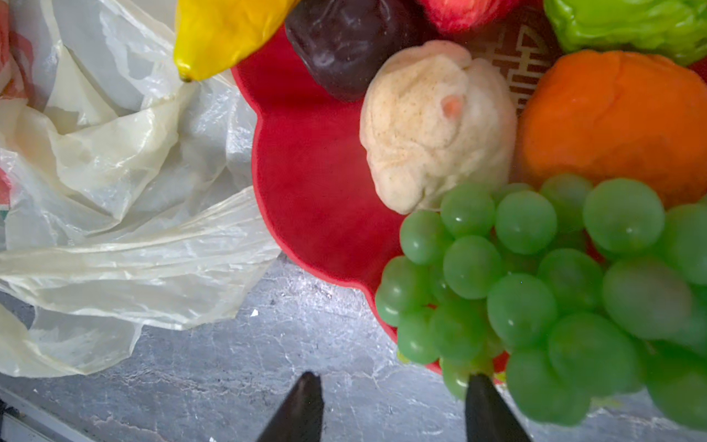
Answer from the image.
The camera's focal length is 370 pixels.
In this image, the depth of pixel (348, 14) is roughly 13.8 centimetres.
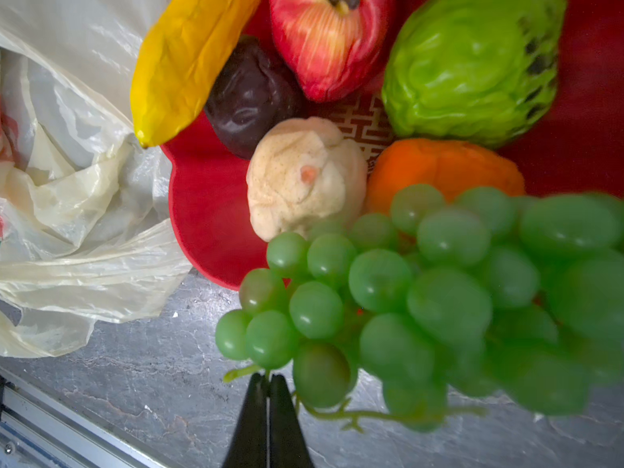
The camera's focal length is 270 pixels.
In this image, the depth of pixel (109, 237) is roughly 20.8 centimetres.
